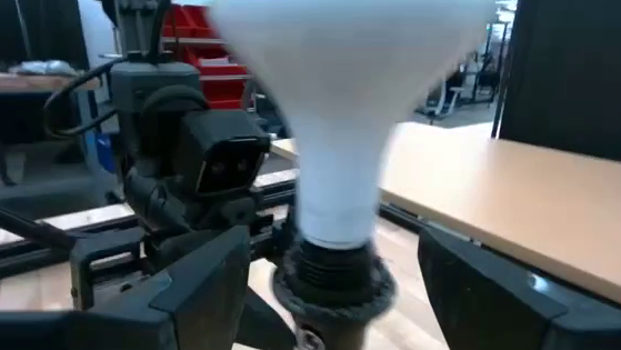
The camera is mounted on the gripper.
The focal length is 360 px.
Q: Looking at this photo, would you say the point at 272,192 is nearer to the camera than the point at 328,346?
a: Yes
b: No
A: b: No
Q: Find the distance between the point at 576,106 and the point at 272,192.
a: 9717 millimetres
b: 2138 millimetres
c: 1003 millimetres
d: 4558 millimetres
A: c: 1003 millimetres
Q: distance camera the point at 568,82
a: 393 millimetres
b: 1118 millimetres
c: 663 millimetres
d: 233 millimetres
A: b: 1118 millimetres
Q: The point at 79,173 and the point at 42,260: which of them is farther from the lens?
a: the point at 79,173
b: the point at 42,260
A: a: the point at 79,173
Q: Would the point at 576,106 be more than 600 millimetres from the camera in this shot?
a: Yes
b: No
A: a: Yes
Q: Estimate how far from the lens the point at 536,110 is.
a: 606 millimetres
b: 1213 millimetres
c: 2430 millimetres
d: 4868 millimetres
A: b: 1213 millimetres
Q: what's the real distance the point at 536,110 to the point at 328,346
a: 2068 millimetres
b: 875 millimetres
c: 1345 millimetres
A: c: 1345 millimetres
